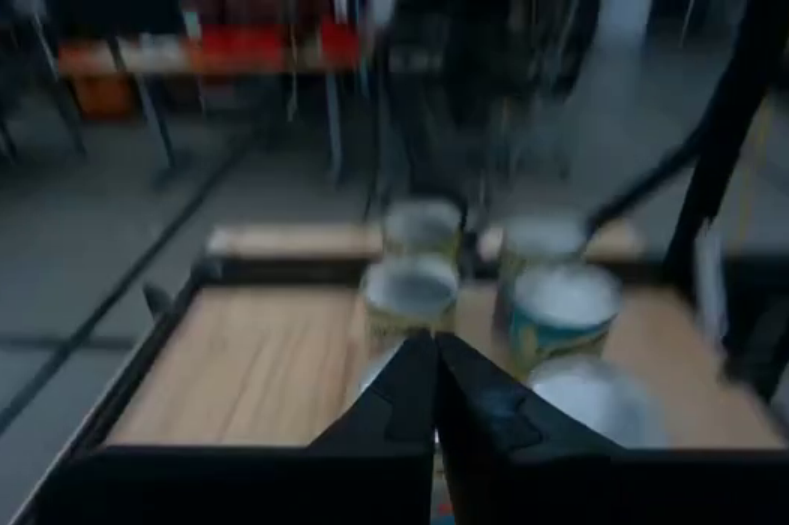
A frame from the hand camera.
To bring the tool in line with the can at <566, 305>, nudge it right.
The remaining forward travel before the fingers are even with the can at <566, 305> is 186 millimetres.
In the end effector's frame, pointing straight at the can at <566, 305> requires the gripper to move down.
